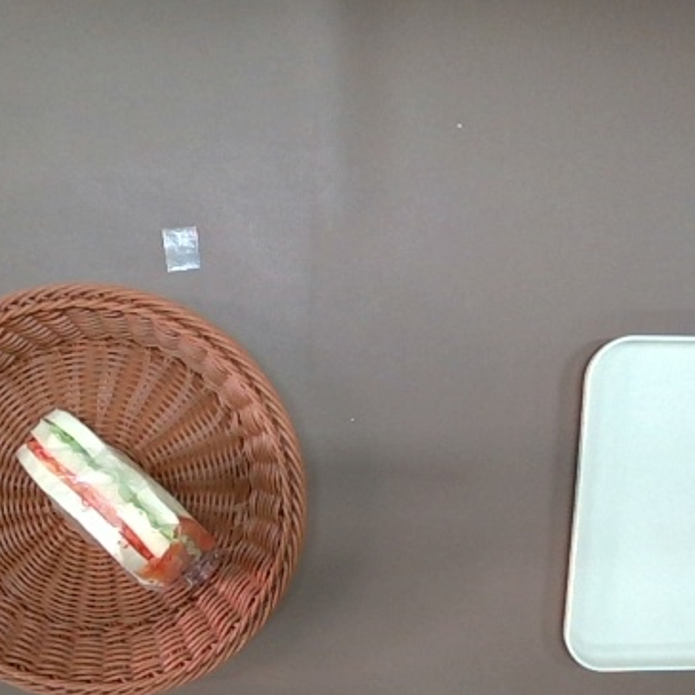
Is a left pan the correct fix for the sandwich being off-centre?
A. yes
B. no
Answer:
A.
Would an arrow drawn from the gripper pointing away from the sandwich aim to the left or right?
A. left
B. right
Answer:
B.
